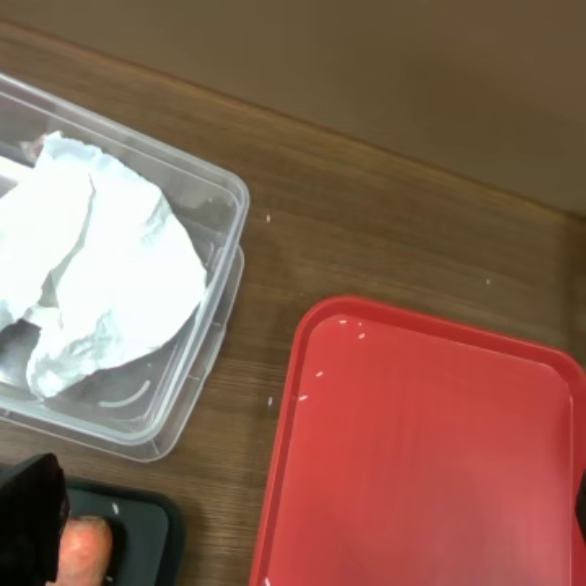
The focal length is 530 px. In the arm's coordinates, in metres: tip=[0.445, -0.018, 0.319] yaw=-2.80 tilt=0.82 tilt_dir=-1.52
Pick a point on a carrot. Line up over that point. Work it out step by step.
Carrot: pixel (85, 551)
Going straight down, the gripper lands at: (194, 470)
Gap right in the image ≈ -0.065 m
Gap up in the image ≈ -0.049 m
Image right, in the arm's axes = (cos(yaw), sin(yaw)) = (cos(-2.80), sin(-2.80)) = (-0.942, -0.335)
Image up, in the arm's axes = (-sin(yaw), cos(yaw)) = (0.335, -0.942)
Move = gap right · image right + gap up · image up = -0.065 · (-0.942, -0.335) + (-0.049) · (0.335, -0.942) = (0.045, 0.068) m
Goal = tip + move = (0.445, -0.018) + (0.045, 0.068) = (0.490, 0.050) m
Length of the move = √(0.045² + 0.068²) = 0.082 m
Lined up before the move (within 0.02 m)? 0.082 ≥ 0.02, so no
